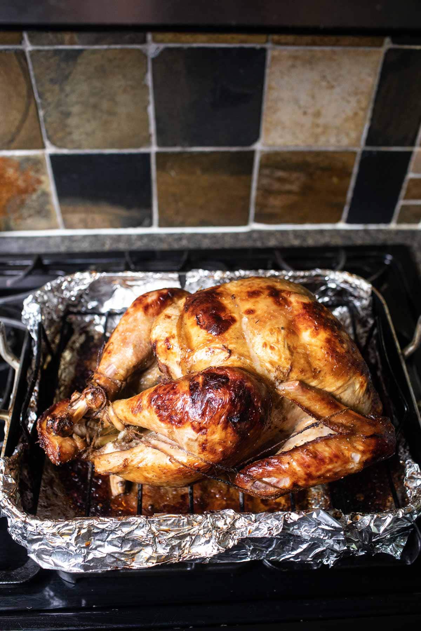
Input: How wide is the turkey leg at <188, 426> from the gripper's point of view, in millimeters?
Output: Approx. 96 mm.
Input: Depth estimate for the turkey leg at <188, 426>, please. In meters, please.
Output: Approx. 0.802 m.
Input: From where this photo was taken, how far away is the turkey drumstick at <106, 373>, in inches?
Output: Approx. 35.4 in.
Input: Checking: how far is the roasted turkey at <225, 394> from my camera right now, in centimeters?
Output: Approx. 79.8 cm.
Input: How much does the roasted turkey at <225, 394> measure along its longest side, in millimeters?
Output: Approx. 348 mm.
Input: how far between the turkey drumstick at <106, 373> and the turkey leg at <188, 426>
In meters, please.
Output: Approx. 0.141 m.
